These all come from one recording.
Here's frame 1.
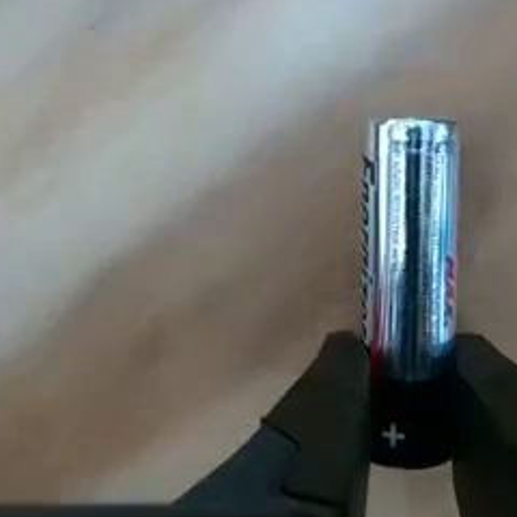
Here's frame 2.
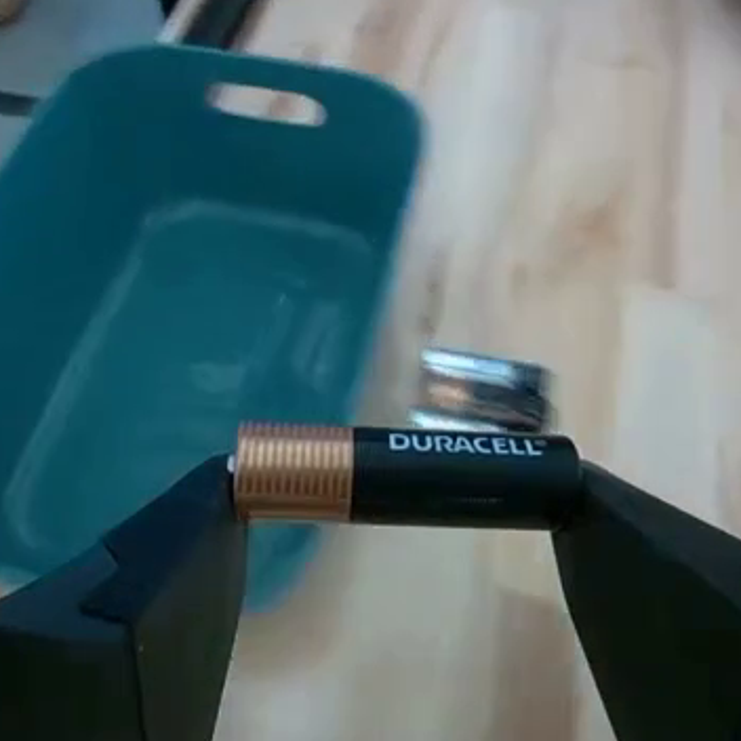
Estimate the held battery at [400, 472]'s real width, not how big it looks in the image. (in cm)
Roughly 1.3 centimeters
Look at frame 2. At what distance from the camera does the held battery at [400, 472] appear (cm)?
Roughly 9.2 centimeters
